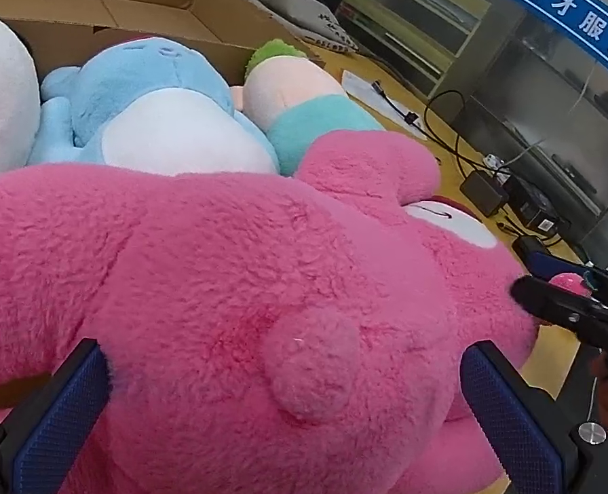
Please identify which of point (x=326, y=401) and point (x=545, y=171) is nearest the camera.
point (x=326, y=401)
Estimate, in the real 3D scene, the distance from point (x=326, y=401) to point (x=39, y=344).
0.087 m
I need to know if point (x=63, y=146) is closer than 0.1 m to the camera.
no
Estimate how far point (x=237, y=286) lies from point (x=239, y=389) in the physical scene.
0.029 m
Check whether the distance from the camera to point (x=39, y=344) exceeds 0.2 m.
no
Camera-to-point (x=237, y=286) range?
0.114 m
